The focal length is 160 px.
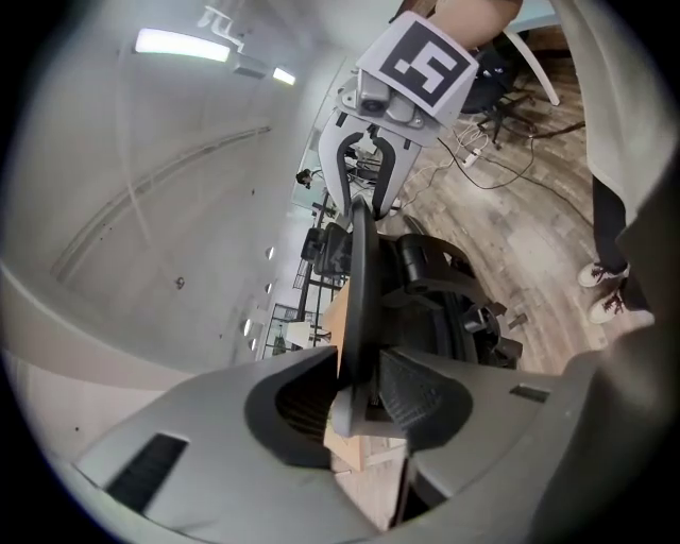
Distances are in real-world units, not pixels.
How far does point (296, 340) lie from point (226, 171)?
392.0 centimetres

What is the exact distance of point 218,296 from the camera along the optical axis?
362.0 centimetres

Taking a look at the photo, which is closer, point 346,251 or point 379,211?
point 379,211

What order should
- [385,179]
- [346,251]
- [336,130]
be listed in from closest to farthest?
[336,130] → [385,179] → [346,251]

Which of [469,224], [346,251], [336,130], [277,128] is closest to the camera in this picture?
[336,130]

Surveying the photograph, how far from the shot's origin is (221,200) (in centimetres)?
295.1

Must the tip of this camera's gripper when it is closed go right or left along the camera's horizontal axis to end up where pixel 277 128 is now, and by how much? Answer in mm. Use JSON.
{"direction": "left", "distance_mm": 2020}

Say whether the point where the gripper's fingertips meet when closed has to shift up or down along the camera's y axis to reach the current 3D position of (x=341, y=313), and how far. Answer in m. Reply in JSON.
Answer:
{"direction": "down", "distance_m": 0.350}

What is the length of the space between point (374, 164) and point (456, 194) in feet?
10.261

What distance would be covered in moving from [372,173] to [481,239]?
1.719 m

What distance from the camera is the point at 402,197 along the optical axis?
7.486 feet

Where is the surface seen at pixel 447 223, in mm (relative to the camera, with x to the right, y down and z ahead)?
(949, -425, 1340)

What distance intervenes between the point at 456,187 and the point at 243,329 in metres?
5.536

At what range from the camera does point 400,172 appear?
6.30 inches

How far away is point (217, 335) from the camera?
12.140ft

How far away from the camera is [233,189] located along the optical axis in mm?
3220

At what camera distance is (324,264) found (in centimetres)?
144.0

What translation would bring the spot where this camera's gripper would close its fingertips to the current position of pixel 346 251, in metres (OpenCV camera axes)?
(-0.014, -0.224, 1.454)

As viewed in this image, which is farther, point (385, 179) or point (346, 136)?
point (385, 179)

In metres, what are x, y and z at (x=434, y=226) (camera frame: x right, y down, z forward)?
(0.894, -0.432, 1.510)

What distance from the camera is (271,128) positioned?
3.438 m

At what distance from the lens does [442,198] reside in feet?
4.837

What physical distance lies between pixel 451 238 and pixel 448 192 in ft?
1.772

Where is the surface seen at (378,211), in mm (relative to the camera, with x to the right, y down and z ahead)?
(39, -70, 190)

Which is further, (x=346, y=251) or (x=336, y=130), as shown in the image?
(x=346, y=251)

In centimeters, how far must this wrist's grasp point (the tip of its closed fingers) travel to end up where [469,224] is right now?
147.1

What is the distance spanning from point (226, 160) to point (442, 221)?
4222 mm
